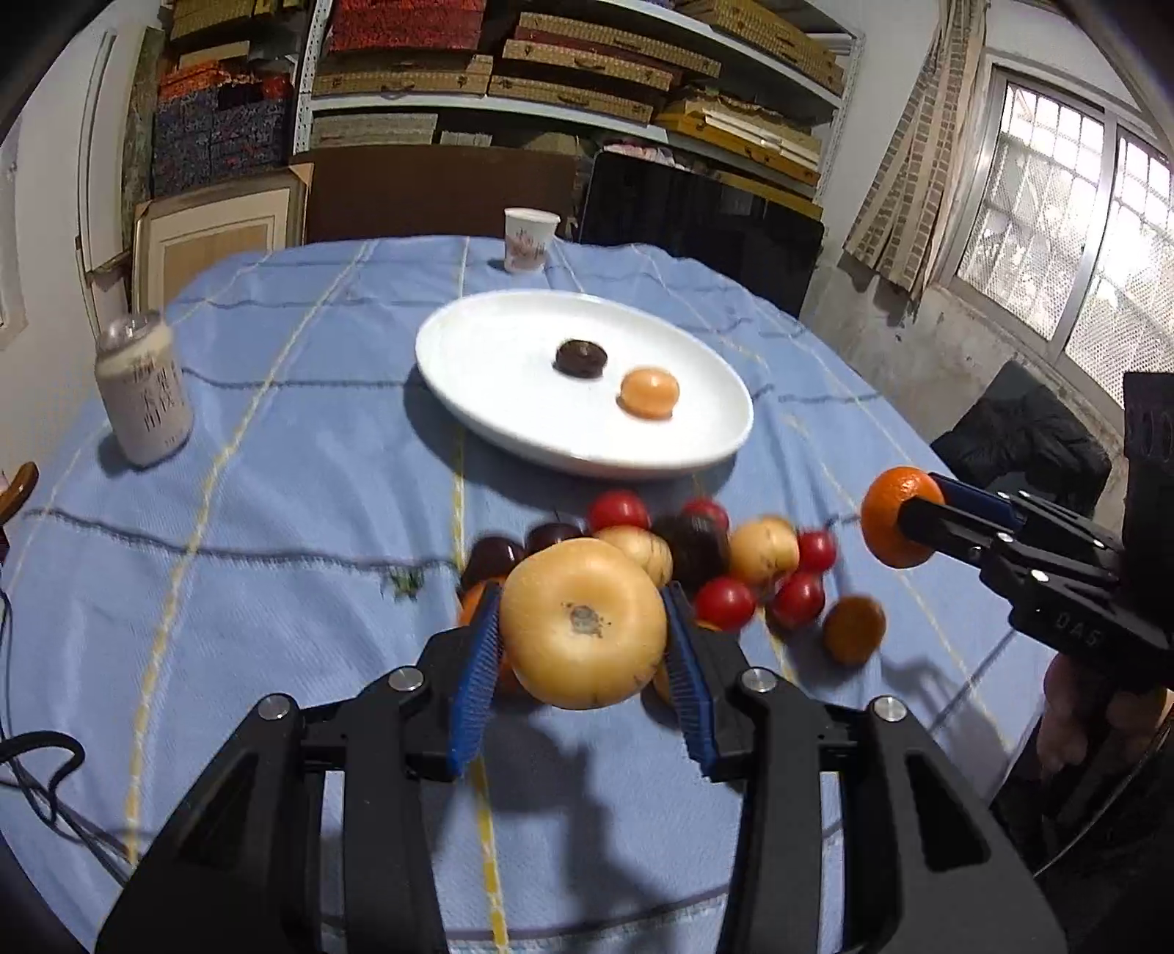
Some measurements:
1. in camera coordinates (x forward, y right, z down), what is the position of the paper cup? use inches.
(19.6, -2.5, -12.7)
